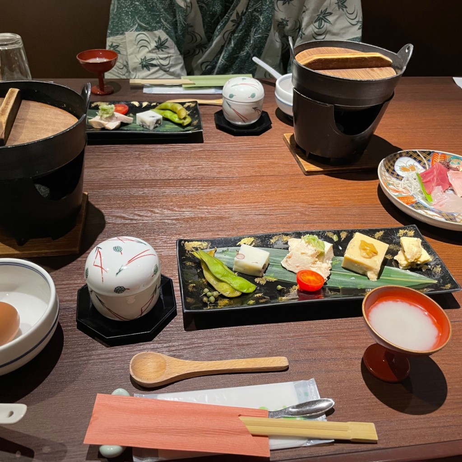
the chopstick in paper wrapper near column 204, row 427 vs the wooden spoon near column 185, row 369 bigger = chopstick in paper wrapper
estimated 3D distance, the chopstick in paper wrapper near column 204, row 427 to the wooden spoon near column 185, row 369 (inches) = 3
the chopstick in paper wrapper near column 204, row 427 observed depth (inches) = 22
